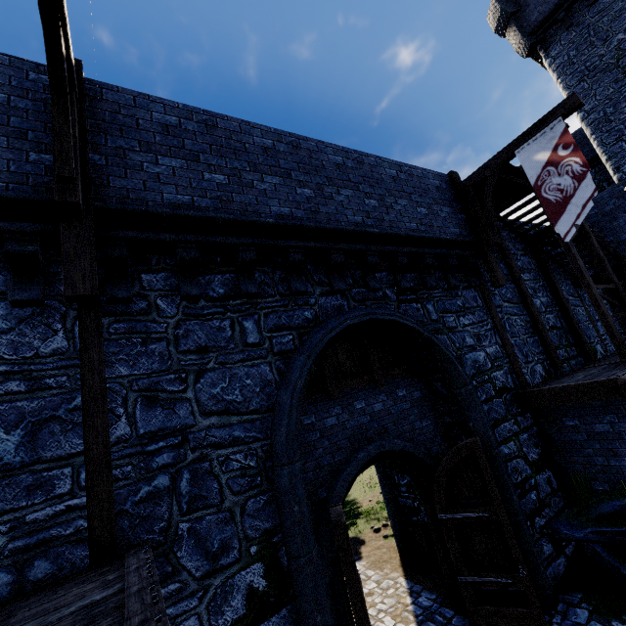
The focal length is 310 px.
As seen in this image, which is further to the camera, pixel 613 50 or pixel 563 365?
pixel 613 50

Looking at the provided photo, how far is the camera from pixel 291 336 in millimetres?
5812

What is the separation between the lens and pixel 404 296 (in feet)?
25.4

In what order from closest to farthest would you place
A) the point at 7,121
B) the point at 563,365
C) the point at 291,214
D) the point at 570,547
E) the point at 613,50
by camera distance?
1. the point at 7,121
2. the point at 291,214
3. the point at 570,547
4. the point at 563,365
5. the point at 613,50

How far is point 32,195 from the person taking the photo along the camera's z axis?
403cm

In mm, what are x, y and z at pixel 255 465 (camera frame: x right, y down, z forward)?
(-863, 2295, 4723)

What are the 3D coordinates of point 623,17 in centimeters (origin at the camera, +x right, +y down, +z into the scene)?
(1362, -1298, 1373)

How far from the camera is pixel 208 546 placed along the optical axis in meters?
4.10

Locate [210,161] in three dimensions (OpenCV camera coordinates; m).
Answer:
(-1.87, -2.77, 5.73)

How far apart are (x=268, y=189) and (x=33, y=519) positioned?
586 centimetres

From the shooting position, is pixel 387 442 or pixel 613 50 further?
pixel 613 50

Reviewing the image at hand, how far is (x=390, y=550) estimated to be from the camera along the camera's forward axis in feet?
33.5

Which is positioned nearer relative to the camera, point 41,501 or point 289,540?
point 41,501

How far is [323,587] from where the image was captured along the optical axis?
4.45 metres

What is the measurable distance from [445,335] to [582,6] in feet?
62.5

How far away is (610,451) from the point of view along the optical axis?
7273 millimetres

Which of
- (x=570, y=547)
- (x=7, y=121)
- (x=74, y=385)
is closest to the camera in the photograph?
(x=74, y=385)

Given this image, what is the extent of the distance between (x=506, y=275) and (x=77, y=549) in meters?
12.3

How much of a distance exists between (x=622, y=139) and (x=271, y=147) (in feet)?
55.9

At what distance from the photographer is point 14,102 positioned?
173 inches

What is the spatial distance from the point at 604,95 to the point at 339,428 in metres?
19.5

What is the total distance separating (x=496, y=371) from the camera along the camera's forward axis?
8.48m

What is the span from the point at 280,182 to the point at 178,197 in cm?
213
